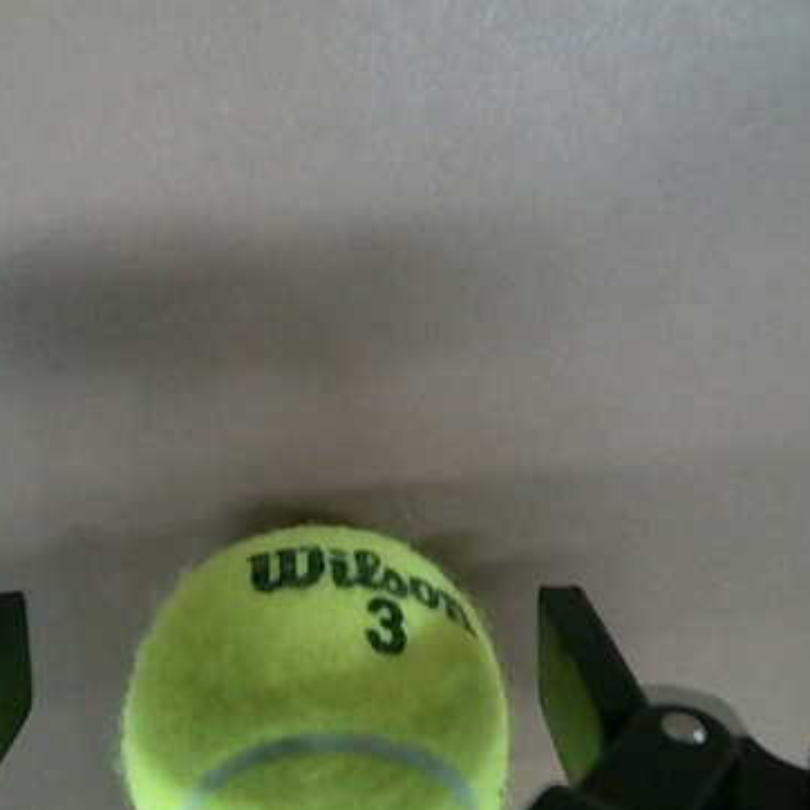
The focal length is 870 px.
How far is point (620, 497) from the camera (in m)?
0.180
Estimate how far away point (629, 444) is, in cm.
17.7
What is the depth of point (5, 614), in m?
0.140
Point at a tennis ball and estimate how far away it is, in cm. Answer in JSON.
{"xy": [321, 688], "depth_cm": 13.4}
